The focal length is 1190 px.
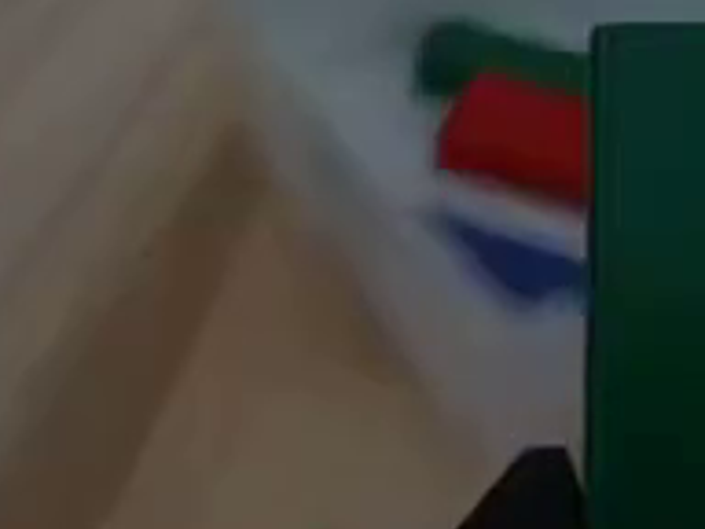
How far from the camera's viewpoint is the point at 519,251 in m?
0.310

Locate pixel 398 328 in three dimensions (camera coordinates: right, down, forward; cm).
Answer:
(1.2, 1.5, 28.4)

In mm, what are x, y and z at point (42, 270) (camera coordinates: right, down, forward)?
(-76, 2, 318)

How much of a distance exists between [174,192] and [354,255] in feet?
0.216

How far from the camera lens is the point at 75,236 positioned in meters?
0.325

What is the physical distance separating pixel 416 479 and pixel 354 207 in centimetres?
6.3

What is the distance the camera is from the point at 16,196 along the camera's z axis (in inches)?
13.28

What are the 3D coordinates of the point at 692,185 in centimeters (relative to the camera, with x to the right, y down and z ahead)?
(2.5, -0.6, 8.5)

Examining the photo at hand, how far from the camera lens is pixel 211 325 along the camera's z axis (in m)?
0.303

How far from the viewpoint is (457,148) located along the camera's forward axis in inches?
12.68

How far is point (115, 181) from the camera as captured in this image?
13.41 inches

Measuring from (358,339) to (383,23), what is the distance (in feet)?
0.350

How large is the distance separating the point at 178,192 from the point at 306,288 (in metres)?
0.051

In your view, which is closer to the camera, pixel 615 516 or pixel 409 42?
pixel 615 516

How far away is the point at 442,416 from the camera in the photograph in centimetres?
27.9

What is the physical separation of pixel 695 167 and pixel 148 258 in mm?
246

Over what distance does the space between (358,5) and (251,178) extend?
0.192 ft

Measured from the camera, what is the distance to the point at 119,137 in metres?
0.355

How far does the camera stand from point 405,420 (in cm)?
28.0
